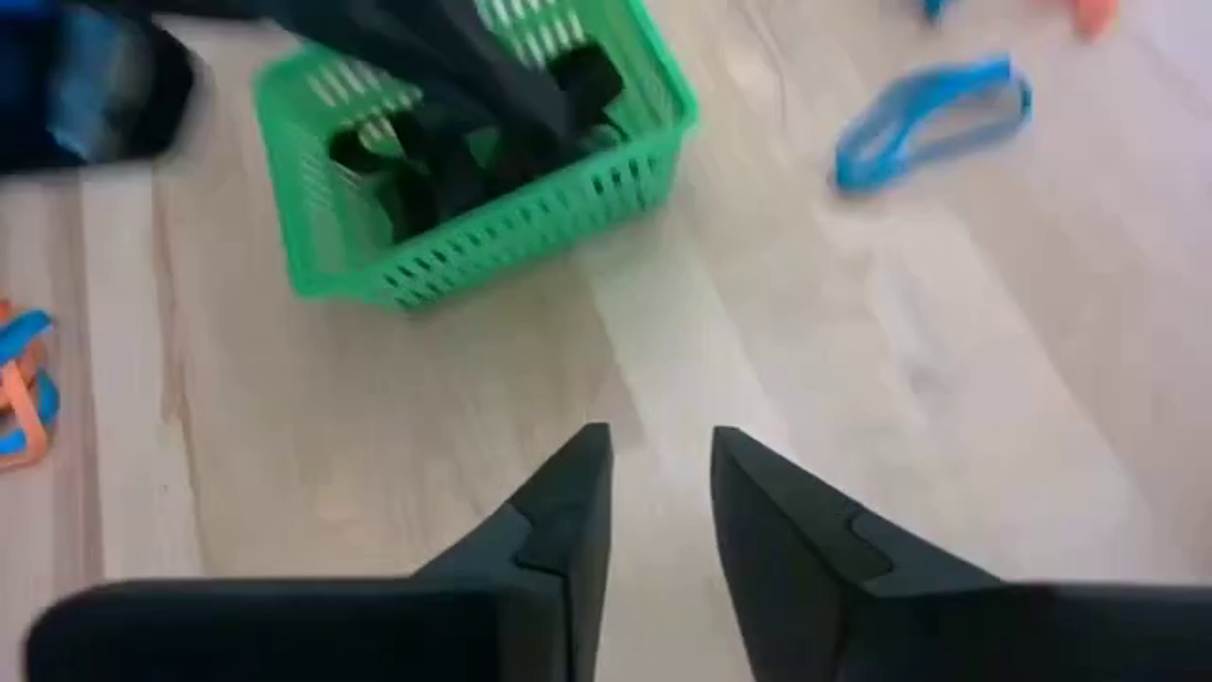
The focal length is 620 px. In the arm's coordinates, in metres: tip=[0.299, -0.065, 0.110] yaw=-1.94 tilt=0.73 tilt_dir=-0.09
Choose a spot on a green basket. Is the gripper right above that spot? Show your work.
Green basket: pixel (322, 91)
Spot straight below the gripper: (717, 502)
Gap right in the picture ~ -0.153 m
Gap up in the picture ~ 0.166 m
Picture right, in the arm's axes = (cos(yaw), sin(yaw)) = (cos(-1.94), sin(-1.94)) = (-0.361, -0.933)
Picture up, in the arm's axes = (-sin(yaw), cos(yaw)) = (0.933, -0.361)
Move = gap right * picture right + gap up * picture up = -0.153 * (-0.361, -0.933) + 0.166 * (0.933, -0.361) = (0.210, 0.083) m
Goal = tip + move = (0.299, -0.065) + (0.210, 0.083) = (0.509, 0.018) m
Length of the move = sqrt(0.210**2 + 0.083**2) = 0.226 m
Lined up (within 0.02 m)? 0.226 >= 0.02, so no
